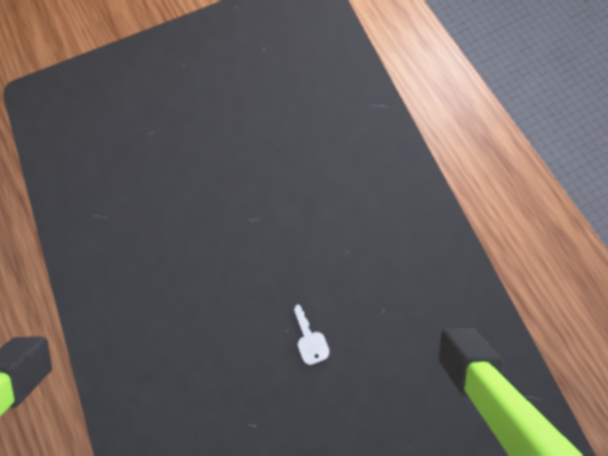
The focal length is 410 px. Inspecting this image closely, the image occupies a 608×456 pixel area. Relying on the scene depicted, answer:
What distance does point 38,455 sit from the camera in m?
0.332

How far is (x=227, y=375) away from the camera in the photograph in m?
0.342

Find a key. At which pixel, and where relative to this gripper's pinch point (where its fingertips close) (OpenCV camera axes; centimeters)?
[310, 341], offset (2.1, 6.3, 23.6)

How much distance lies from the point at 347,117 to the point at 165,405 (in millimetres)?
306

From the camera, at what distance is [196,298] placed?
0.358 metres

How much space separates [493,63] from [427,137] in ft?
4.068

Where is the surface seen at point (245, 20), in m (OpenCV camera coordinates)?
(-0.062, -0.217, 0.427)

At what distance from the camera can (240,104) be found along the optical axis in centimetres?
40.3

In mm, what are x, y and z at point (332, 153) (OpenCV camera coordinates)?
(27, -70, 387)

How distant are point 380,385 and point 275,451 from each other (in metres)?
0.100

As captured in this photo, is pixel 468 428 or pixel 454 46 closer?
pixel 468 428

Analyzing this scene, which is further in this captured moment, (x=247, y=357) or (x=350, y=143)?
(x=350, y=143)

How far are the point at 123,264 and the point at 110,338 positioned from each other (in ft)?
0.216

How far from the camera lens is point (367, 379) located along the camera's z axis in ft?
1.109

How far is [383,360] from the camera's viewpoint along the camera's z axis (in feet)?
1.120

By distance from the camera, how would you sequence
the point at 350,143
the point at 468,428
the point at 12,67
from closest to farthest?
the point at 468,428
the point at 350,143
the point at 12,67

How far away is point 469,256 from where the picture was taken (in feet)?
1.181

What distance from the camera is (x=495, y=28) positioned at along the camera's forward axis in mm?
1440
